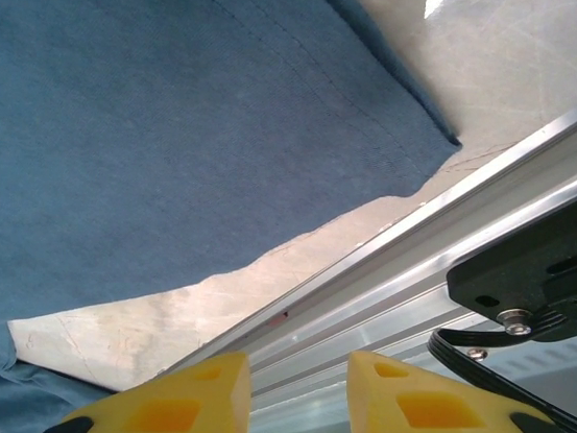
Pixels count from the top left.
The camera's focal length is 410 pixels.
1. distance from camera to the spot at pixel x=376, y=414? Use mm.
64 millimetres.
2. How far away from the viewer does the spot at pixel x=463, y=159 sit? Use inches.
I'd estimate 4.8 inches.
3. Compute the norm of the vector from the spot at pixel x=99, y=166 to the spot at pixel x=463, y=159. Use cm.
I get 11.9 centimetres.
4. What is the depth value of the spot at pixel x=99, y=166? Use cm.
That's 14.1 centimetres.
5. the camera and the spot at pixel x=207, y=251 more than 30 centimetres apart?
No.
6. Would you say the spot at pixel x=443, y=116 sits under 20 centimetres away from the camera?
Yes.
